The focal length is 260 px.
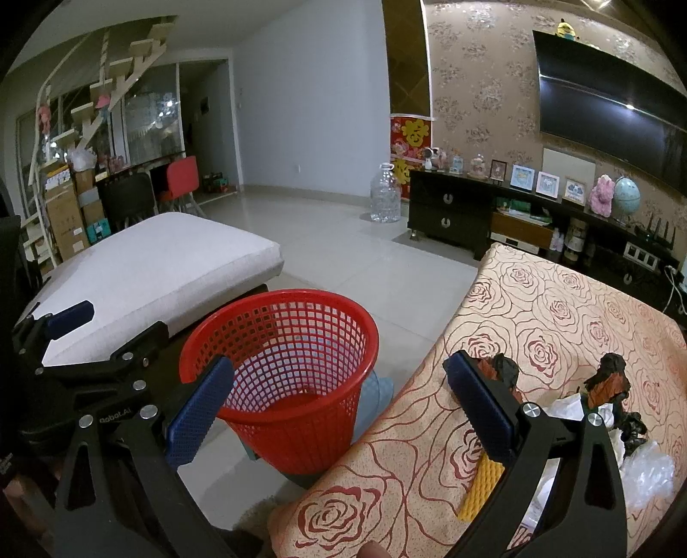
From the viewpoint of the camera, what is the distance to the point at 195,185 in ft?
6.792

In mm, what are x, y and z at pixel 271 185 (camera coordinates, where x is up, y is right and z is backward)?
(1208, -866, -3054)

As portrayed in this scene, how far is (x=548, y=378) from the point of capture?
24.9 centimetres

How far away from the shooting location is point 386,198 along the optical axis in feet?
6.046

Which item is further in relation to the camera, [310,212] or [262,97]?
[262,97]

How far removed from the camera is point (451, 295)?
3.584ft

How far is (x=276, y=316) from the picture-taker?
355 mm

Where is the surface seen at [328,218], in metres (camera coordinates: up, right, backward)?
(0.506, -0.101, -2.044)

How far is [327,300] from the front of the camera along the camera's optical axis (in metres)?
0.334

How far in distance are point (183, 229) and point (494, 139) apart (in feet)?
5.825

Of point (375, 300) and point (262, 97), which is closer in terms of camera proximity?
point (375, 300)

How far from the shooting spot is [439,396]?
0.851 ft

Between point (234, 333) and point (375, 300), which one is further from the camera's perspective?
point (375, 300)

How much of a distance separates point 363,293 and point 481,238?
74.9cm

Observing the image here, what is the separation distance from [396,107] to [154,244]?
6.007 feet

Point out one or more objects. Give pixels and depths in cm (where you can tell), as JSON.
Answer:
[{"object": "yellow ridged strip", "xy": [483, 485], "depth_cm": 15.5}, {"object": "red plastic mesh wastebasket", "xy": [284, 365]}, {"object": "basket", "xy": [308, 433], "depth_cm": 20.2}]

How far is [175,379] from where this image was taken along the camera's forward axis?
1.603 ft

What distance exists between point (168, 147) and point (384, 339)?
135.60 inches
